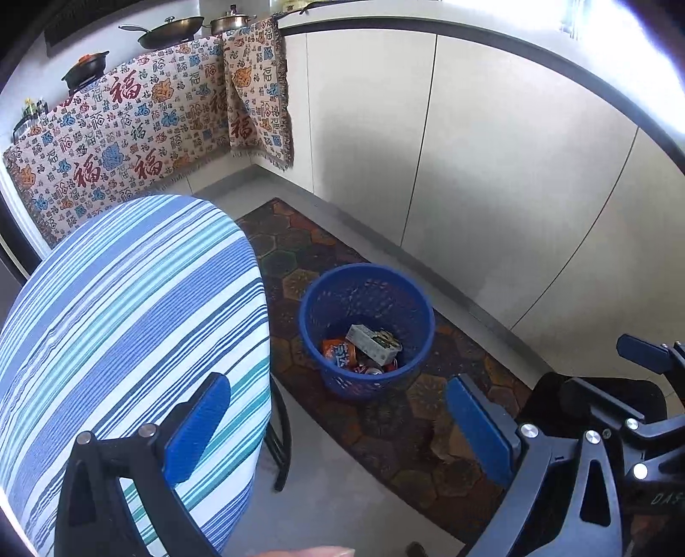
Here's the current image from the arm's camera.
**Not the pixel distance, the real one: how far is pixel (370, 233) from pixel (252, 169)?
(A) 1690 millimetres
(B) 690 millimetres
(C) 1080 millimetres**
(B)

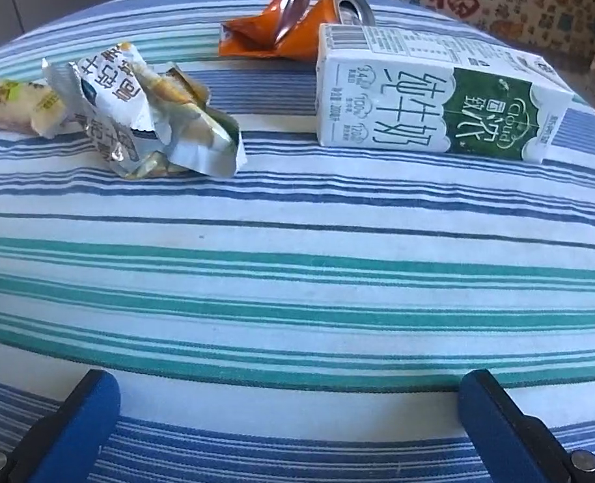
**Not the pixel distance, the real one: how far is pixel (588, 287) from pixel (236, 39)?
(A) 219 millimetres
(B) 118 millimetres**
(A)

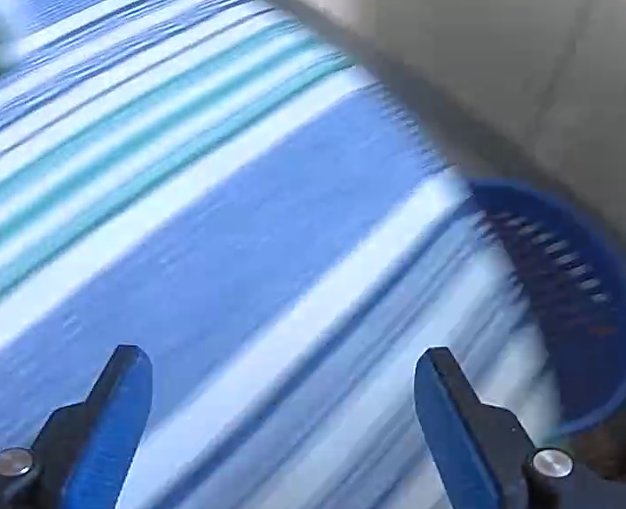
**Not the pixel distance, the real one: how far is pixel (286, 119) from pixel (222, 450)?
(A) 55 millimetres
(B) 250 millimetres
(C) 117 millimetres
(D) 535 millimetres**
(C)

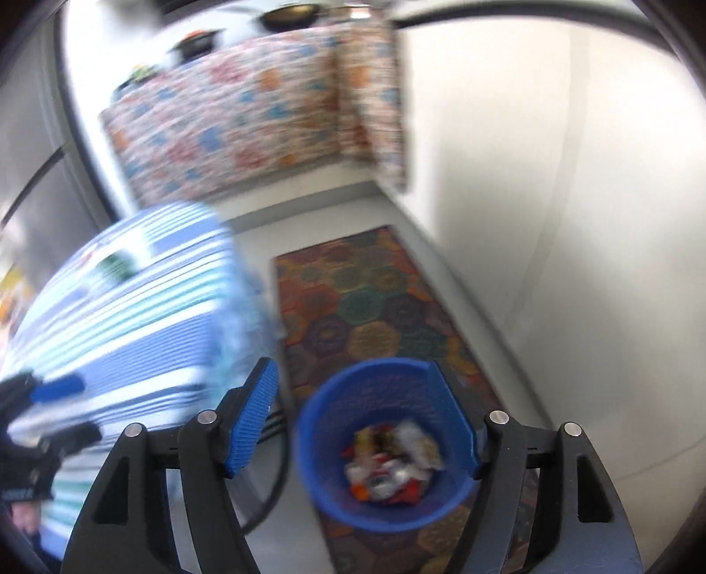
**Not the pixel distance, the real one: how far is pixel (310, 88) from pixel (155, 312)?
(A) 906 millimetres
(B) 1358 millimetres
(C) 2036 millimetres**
(A)

